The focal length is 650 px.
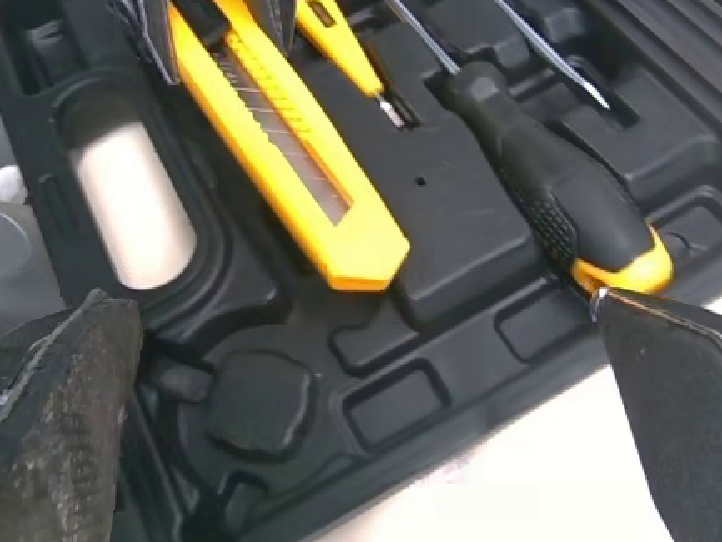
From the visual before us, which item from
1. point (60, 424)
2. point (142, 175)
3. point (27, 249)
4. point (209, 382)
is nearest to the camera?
point (60, 424)

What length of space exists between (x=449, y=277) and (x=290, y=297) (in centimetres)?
4.4

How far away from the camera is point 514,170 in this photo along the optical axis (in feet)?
0.607

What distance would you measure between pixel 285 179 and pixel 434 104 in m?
0.057

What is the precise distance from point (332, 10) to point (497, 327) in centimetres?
12.3

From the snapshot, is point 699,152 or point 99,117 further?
point 99,117

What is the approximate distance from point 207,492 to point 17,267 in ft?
0.904

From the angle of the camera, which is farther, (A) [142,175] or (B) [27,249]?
(B) [27,249]

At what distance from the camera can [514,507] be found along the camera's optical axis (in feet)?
0.527

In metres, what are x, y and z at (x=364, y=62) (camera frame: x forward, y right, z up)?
(0.211, 0.001, 0.068)

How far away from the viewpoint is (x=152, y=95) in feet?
0.691

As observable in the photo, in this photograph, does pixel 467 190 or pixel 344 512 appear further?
pixel 467 190

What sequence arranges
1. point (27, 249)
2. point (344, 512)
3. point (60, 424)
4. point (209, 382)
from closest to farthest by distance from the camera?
point (60, 424)
point (344, 512)
point (209, 382)
point (27, 249)

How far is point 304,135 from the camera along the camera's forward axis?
178mm

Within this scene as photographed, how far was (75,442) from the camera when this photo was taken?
7.1 centimetres

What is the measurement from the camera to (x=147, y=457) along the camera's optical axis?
0.161 meters

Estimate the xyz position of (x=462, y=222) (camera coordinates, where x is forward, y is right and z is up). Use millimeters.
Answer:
(183, 28, 13)

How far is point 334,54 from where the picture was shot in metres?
0.213

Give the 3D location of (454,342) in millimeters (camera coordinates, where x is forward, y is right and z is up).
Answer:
(173, 24, -19)

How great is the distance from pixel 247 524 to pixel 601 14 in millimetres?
177

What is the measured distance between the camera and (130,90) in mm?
212

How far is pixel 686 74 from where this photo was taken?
0.612 feet

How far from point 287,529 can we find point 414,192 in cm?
9.5
